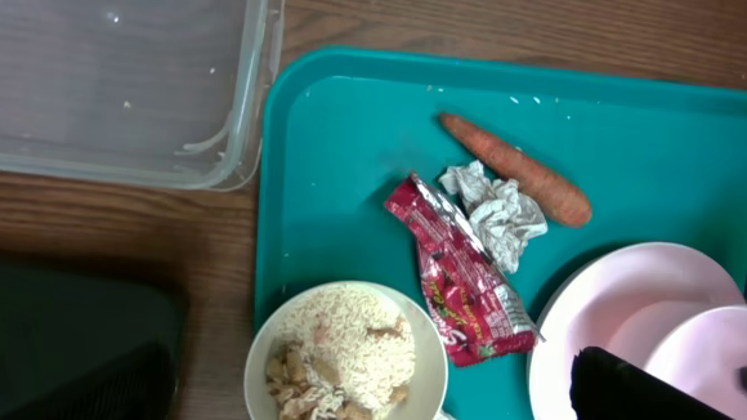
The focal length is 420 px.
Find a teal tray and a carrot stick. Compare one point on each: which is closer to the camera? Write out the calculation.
Teal tray: at (658, 143), depth ≈ 31.8 cm
Carrot stick: at (560, 199), depth ≈ 27.8 cm
Comparison: 27.8 < 31.8
Closer to the camera: carrot stick
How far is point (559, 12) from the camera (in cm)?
30.0
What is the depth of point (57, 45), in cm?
25.1
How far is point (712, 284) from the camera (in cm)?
31.0
